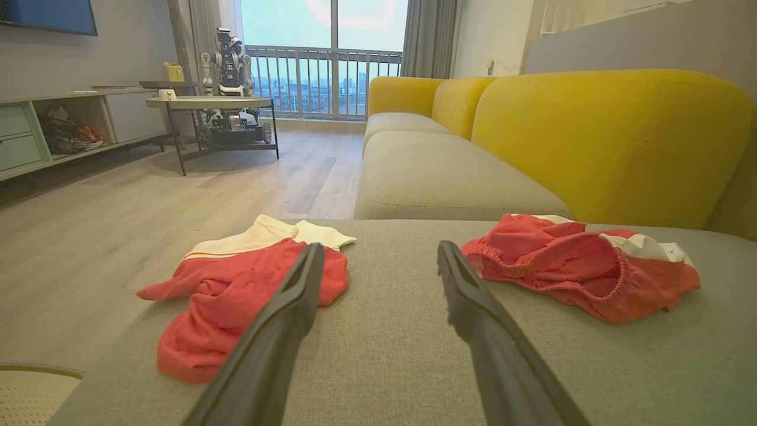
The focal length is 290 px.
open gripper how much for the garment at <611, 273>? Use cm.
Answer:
8
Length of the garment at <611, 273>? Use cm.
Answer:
22
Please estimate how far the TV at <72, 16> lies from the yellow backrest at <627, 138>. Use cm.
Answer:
311
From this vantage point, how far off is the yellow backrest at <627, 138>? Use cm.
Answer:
64
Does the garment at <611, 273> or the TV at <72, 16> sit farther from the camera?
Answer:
TV
